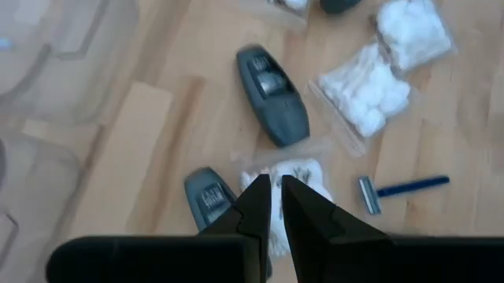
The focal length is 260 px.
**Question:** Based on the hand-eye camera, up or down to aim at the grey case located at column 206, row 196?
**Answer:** Down

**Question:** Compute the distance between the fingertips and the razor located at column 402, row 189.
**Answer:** 23.2 cm

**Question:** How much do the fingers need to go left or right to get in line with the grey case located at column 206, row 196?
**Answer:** 5.1 cm left

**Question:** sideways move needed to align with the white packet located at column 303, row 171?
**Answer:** 3.5 cm right

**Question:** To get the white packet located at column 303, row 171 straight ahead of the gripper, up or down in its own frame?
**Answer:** Down

